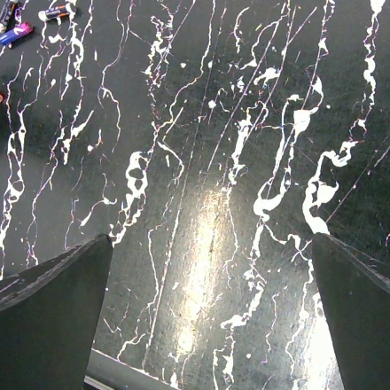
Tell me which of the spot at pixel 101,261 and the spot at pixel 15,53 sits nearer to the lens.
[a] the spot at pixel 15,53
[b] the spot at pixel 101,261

b

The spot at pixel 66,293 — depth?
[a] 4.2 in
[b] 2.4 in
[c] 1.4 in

a

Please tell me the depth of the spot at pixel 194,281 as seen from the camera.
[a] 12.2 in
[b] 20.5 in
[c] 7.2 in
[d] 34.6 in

a

